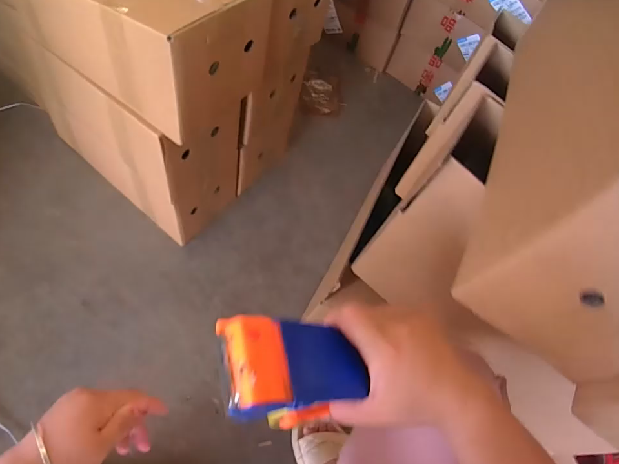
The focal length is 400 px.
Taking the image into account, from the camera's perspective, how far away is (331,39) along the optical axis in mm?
1149

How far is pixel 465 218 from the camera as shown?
1.259ft

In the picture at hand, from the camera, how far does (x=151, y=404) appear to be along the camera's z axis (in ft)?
0.984

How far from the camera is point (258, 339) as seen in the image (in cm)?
23.8

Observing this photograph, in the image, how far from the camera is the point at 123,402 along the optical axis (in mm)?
279

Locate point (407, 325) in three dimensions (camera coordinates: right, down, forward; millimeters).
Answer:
(74, 68, 285)

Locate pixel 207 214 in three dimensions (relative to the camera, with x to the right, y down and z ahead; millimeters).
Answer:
(-213, -38, 814)

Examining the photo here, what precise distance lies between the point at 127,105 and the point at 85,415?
1.362 feet

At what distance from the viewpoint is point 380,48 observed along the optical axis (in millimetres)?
1127

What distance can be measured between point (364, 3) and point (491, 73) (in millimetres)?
624

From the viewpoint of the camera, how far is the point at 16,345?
61.8cm

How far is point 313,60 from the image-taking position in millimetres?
1122

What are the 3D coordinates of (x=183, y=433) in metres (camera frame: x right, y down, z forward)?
(-0.226, 0.373, 0.641)

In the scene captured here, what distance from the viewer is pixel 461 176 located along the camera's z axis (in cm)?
37.4
